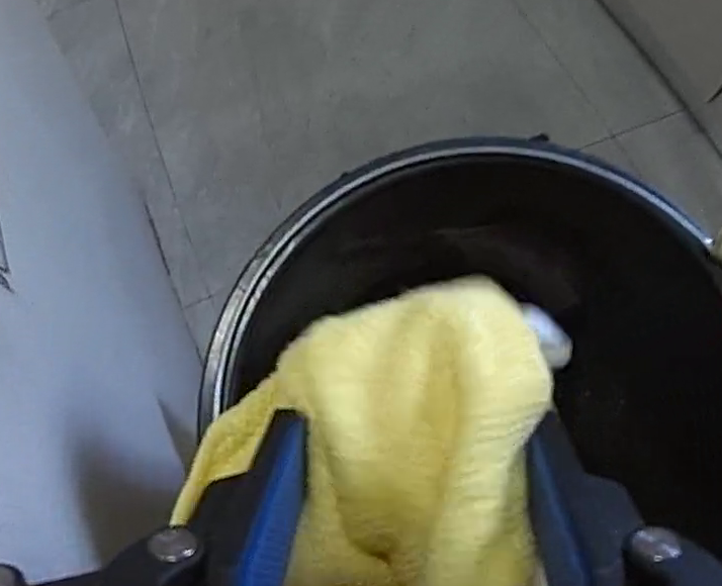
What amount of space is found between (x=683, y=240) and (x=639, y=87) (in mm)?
1023

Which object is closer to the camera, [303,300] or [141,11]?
[303,300]

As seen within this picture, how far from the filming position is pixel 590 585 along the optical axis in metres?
0.070

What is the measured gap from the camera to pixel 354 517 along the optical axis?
10.3 cm

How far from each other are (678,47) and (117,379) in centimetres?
110.7

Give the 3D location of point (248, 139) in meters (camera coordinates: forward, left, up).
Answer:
(1.032, 0.197, 0.262)

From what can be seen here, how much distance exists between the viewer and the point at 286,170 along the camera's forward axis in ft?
3.330

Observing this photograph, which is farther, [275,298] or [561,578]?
[275,298]

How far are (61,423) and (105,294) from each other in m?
0.222

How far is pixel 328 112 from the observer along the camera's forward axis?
105.4cm

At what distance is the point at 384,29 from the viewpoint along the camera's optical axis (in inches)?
44.24

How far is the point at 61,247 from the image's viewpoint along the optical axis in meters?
0.391

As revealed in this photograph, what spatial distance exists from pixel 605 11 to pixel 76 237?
1184 mm

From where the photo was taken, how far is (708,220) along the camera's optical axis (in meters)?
1.005

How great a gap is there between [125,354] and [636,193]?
379 millimetres

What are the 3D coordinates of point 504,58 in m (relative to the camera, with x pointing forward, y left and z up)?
(1.112, -0.273, 0.455)

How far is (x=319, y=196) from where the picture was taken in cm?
24.8

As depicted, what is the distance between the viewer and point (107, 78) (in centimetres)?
106.9

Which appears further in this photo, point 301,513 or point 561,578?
point 301,513

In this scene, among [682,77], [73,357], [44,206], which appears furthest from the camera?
[682,77]

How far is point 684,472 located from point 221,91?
1.009 meters

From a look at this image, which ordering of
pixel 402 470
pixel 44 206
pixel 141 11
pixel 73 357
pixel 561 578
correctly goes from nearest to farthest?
pixel 561 578, pixel 402 470, pixel 73 357, pixel 44 206, pixel 141 11

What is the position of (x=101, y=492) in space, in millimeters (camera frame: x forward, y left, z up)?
(284, 133, -102)
